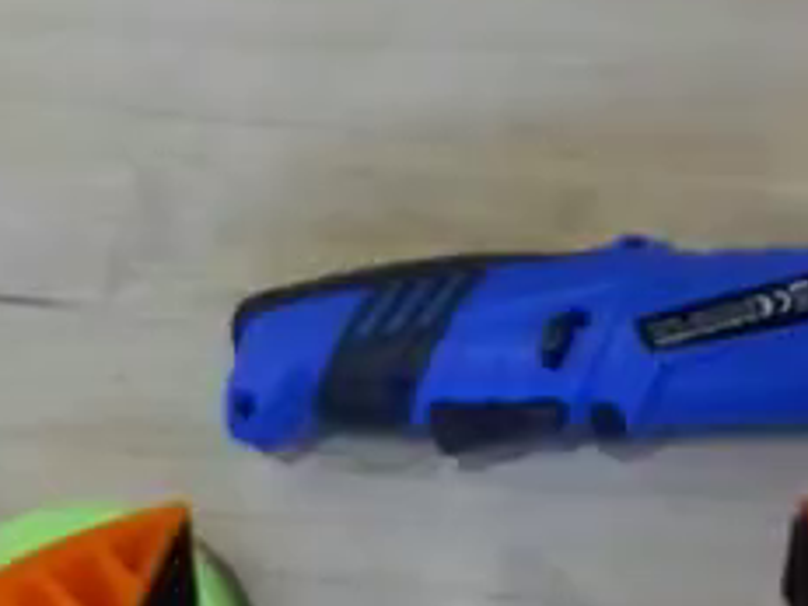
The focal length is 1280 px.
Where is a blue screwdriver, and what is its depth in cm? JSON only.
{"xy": [627, 348], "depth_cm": 31.7}
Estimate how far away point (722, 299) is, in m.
0.316
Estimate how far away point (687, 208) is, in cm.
37.2
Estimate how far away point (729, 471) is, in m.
0.349
